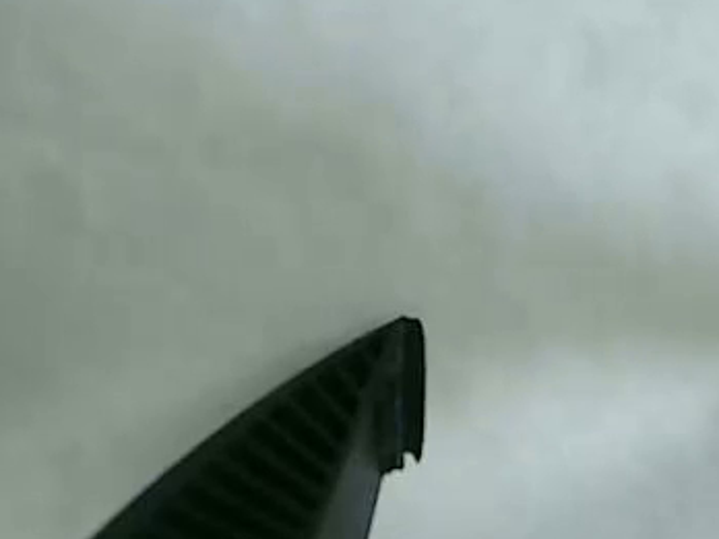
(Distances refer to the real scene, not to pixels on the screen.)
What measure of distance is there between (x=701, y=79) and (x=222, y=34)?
0.063m

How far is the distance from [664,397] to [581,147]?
39 millimetres

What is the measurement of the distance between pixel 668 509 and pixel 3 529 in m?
0.096

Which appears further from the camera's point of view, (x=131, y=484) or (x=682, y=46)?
(x=131, y=484)

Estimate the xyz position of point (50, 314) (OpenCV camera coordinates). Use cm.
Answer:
(-4.1, 0.6, 13.2)

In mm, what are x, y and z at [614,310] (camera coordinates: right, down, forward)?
(36, 6, 128)

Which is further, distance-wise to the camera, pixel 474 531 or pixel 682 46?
pixel 474 531

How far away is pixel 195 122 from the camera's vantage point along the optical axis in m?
0.124

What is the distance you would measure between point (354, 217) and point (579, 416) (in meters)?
0.043

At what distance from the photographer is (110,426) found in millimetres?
136

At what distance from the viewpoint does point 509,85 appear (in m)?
0.120

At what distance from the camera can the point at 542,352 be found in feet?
0.426

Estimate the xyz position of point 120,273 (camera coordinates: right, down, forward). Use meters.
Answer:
(-0.032, 0.000, 0.130)

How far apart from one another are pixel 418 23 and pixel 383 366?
44 millimetres

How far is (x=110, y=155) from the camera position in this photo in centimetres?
12.6

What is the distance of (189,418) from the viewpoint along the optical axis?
0.444 ft

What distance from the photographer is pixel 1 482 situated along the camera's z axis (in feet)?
0.458

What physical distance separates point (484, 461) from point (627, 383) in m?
0.024

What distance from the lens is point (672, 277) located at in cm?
12.6

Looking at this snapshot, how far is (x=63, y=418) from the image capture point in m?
0.136
